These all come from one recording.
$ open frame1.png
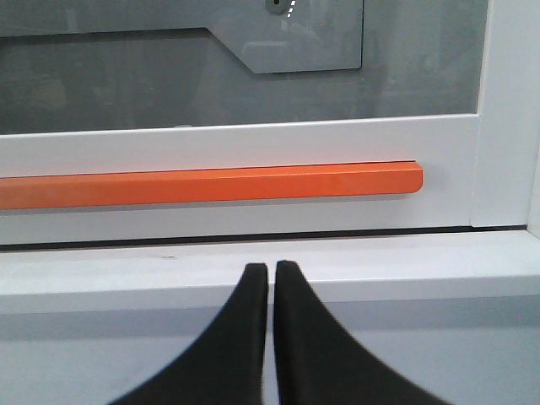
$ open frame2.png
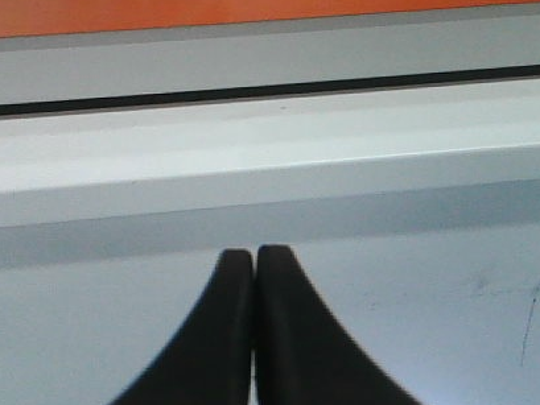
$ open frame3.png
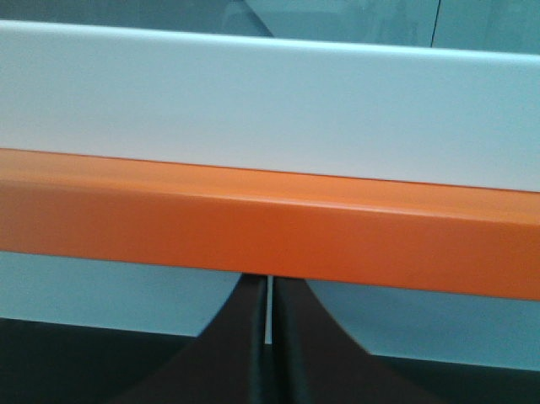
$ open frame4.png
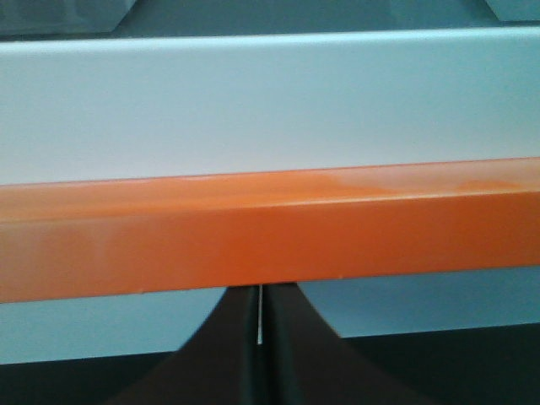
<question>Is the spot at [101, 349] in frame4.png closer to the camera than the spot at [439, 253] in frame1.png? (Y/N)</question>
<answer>Y.</answer>
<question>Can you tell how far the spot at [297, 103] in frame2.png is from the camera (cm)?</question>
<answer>32.8</answer>
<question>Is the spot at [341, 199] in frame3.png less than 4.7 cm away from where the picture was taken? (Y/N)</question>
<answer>N.</answer>
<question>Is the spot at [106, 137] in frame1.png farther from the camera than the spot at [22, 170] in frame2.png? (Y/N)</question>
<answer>Y.</answer>
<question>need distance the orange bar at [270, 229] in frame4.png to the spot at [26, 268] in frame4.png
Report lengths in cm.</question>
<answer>5.9</answer>
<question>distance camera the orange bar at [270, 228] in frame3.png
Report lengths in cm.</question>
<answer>10.0</answer>
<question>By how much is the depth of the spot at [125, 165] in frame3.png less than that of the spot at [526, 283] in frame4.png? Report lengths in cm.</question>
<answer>6.9</answer>
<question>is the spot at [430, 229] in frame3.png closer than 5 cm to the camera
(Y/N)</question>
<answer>N.</answer>
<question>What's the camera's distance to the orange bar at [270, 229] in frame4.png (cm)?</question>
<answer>10.1</answer>
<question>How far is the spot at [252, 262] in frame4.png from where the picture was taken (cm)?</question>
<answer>9.8</answer>
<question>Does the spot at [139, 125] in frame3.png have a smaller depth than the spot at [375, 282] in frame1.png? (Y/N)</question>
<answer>Y.</answer>
